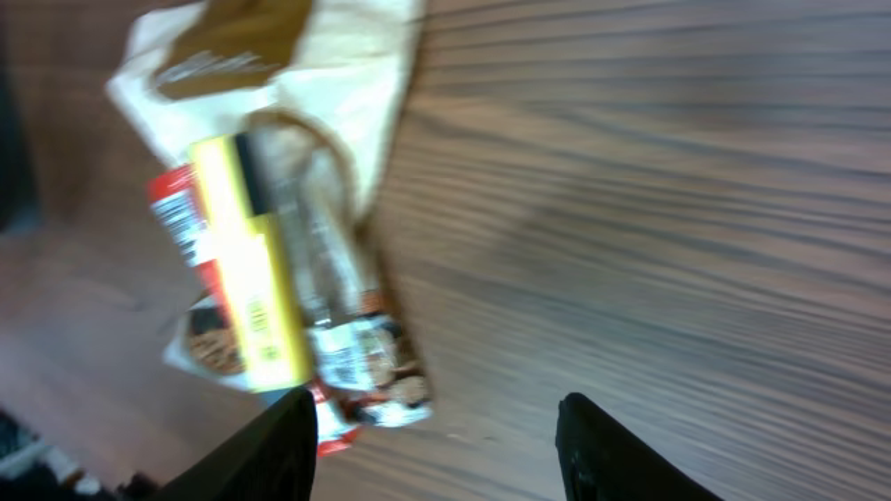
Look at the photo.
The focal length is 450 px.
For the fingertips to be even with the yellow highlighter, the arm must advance 9 centimeters.
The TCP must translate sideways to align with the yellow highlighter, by 8 centimeters left.
